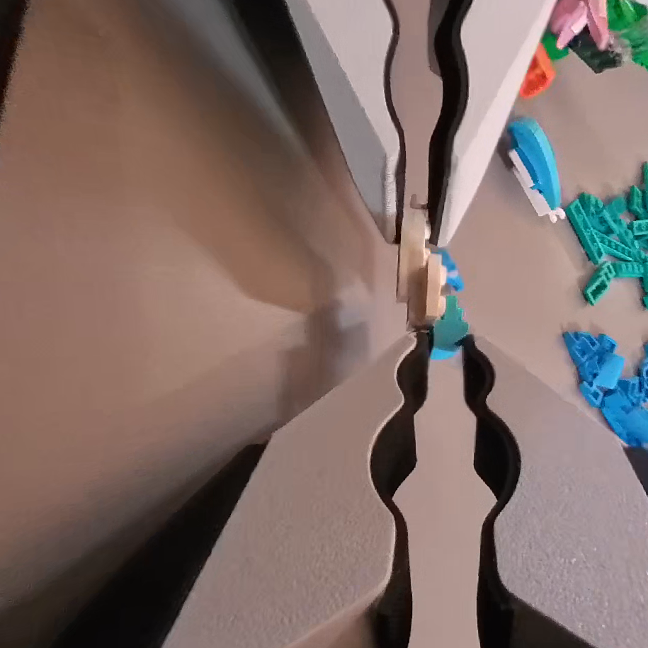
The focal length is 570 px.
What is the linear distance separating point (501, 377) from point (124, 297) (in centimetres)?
7.9

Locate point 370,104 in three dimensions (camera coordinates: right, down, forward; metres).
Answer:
(0.013, -0.050, 0.138)

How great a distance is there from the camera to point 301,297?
0.156 metres

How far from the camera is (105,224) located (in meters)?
0.132

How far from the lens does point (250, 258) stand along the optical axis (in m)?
0.150

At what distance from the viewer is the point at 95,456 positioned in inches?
4.64

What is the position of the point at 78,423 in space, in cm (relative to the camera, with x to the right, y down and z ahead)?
(-4.4, 1.9, 11.8)

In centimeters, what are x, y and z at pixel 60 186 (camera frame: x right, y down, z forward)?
(-4.8, -2.6, 12.9)

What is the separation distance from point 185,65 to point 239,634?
0.433 ft

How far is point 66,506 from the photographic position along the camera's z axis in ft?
0.370

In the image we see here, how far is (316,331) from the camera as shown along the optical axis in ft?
0.512

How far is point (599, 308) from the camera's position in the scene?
260 mm

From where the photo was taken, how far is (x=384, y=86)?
137mm

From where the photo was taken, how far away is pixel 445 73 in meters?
0.146
